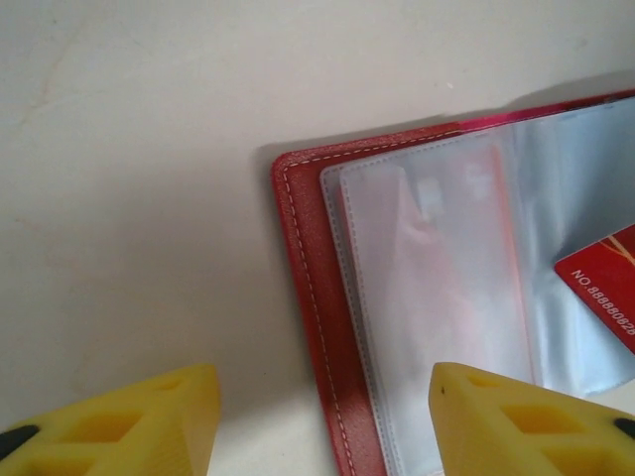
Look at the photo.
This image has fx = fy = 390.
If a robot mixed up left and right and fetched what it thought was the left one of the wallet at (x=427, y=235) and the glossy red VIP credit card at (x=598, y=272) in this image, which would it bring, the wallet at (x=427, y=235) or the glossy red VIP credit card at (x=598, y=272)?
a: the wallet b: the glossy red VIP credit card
b
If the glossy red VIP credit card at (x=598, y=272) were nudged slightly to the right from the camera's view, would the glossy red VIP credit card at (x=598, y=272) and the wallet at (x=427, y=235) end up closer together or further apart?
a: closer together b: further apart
b
